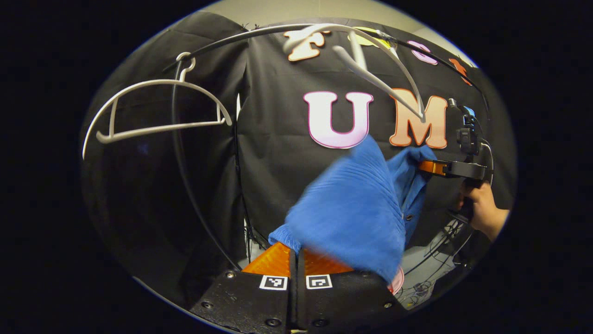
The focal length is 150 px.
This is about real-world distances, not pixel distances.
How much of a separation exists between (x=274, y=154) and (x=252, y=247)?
0.841 m

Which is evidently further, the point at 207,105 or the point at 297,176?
the point at 297,176

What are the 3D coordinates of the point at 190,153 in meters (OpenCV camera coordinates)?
(-0.407, -0.068, 0.457)

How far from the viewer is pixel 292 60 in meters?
0.537

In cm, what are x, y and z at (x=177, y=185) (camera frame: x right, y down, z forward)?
(-43.1, 6.7, 40.3)

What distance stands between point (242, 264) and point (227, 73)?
133.9cm

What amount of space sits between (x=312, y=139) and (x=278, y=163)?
19.8 centimetres

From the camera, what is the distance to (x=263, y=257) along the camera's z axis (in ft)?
0.301

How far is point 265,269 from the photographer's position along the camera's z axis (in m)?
0.076

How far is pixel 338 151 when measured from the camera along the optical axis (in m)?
0.598

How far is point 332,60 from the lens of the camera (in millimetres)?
492

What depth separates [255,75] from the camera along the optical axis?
1.889 ft

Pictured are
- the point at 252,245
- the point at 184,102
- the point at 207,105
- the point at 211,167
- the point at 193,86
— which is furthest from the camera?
the point at 252,245

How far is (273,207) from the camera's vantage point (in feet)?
2.416

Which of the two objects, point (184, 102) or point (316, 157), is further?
point (316, 157)

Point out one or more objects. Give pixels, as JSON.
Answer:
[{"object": "rail", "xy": [259, 32]}, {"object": "bare white hanger", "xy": [157, 109]}, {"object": "hamper", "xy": [402, 282]}, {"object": "blue garment", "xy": [356, 213]}]

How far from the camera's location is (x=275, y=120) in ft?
2.067

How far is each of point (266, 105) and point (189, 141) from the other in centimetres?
38.2
